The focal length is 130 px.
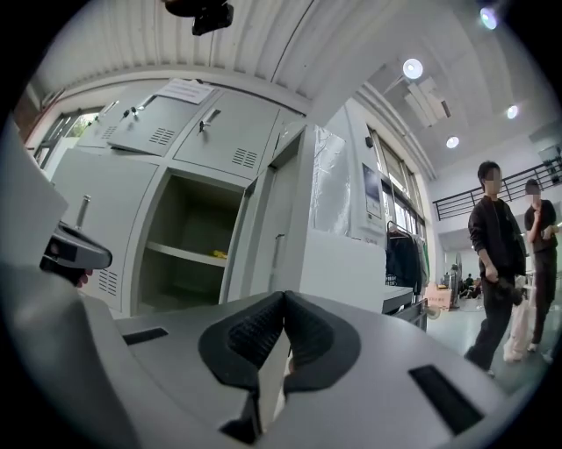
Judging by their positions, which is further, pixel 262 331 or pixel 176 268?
pixel 176 268

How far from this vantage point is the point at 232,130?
38.6 centimetres

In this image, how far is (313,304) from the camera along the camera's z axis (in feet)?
0.28

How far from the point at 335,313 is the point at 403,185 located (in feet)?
15.47

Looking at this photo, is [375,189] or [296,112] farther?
[375,189]

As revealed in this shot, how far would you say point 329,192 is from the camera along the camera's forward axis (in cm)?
59.0

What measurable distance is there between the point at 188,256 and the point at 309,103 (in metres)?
1.71

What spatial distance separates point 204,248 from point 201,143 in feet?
1.62

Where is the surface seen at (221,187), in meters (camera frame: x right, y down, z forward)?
(-0.188, -0.121, 0.370)

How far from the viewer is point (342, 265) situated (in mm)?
377

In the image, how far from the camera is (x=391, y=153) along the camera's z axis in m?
3.20

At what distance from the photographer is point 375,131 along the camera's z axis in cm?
286.1

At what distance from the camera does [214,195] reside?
1.534ft

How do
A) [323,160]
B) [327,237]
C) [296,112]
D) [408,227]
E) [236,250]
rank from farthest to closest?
[408,227] → [296,112] → [323,160] → [327,237] → [236,250]

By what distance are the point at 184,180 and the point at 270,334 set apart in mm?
462

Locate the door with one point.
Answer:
[273,238]

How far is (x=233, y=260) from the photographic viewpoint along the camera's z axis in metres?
0.32

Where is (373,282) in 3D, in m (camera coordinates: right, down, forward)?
(0.330, 0.205, 0.418)
